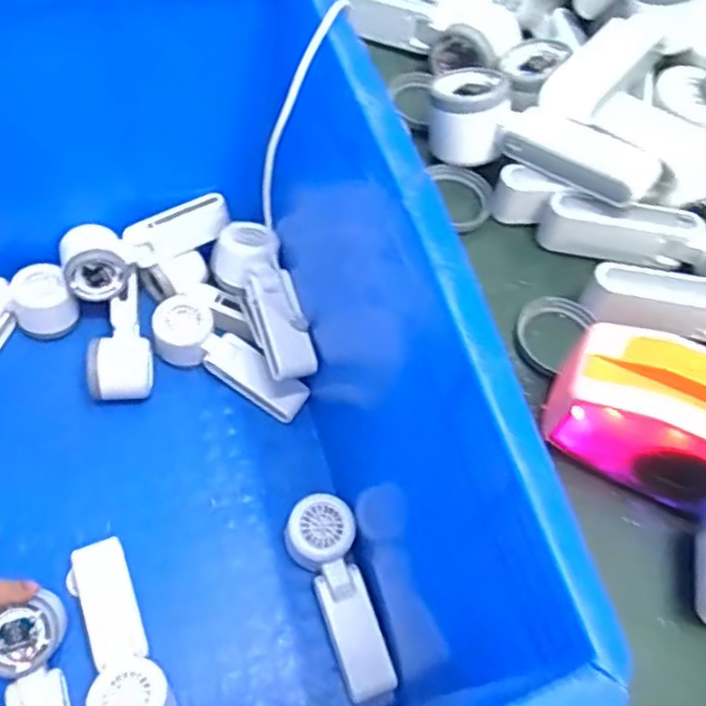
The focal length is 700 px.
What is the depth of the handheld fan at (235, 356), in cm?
69.5
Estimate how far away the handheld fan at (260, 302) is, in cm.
66.6
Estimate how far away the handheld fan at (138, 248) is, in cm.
69.5
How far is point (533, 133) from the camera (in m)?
0.48
